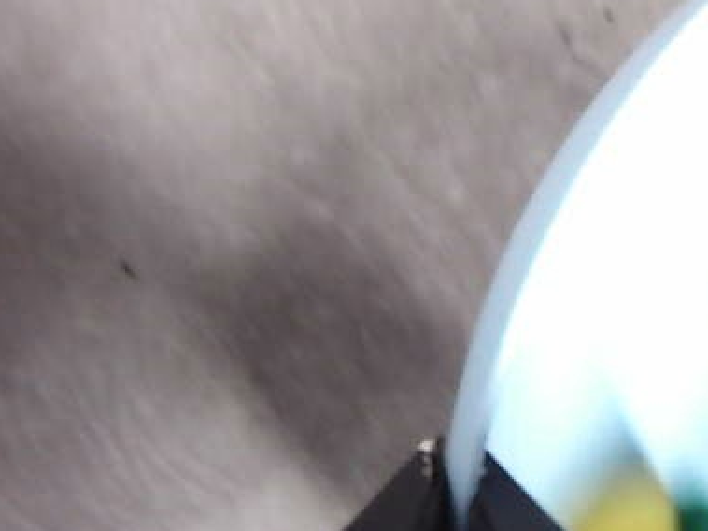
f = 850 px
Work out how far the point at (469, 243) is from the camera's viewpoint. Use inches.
approximately 12.3 inches
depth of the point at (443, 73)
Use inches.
approximately 13.0 inches
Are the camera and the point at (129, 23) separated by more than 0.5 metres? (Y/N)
N
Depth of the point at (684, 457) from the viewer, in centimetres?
approximately 16.2 centimetres
